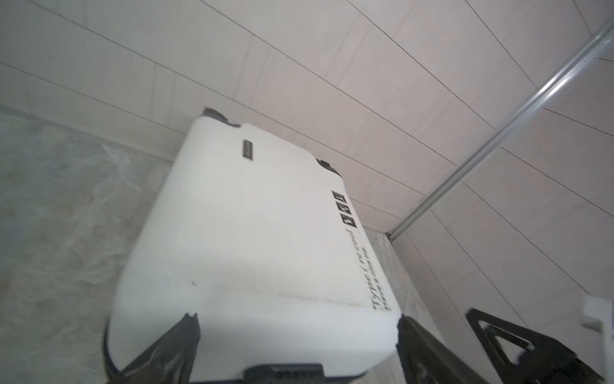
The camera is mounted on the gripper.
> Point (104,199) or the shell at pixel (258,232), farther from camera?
Point (104,199)
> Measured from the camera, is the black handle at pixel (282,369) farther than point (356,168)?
Nope
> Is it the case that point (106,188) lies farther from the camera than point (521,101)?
Nope
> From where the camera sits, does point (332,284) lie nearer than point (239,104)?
Yep
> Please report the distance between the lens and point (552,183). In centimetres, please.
55.0 centimeters
